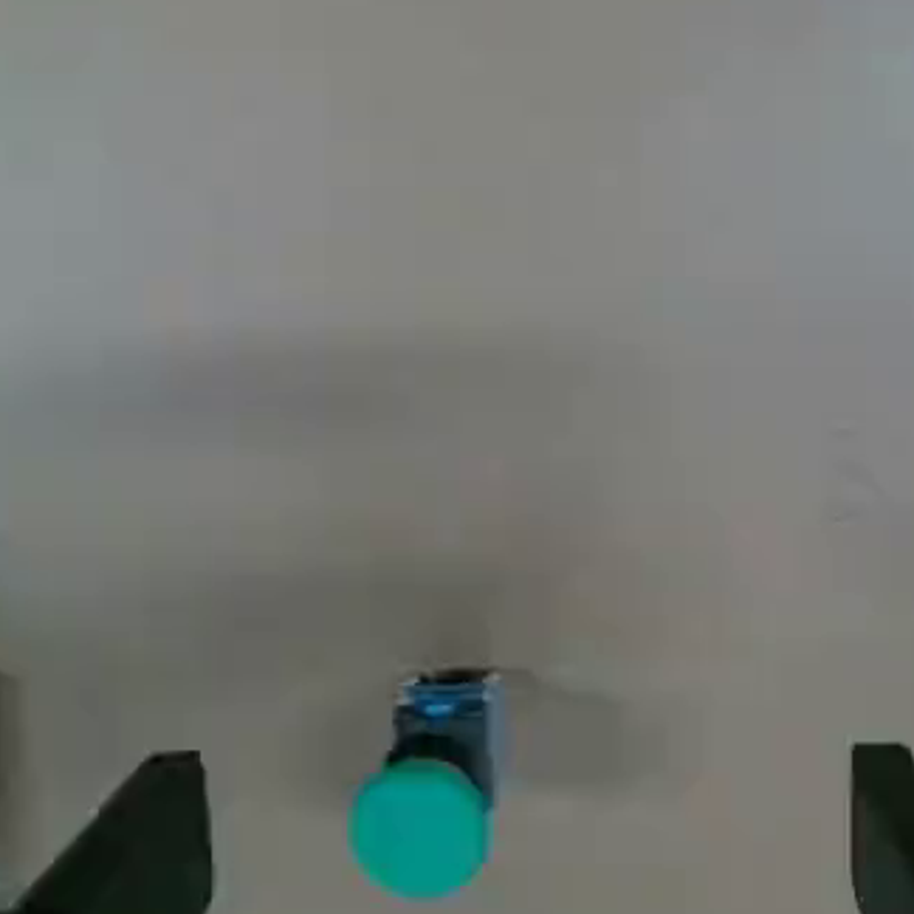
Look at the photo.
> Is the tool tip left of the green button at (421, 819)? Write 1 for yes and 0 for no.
0
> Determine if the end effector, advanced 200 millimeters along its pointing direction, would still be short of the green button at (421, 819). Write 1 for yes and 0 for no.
0
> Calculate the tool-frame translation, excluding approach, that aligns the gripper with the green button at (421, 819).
left 40 millimeters; down 84 millimeters
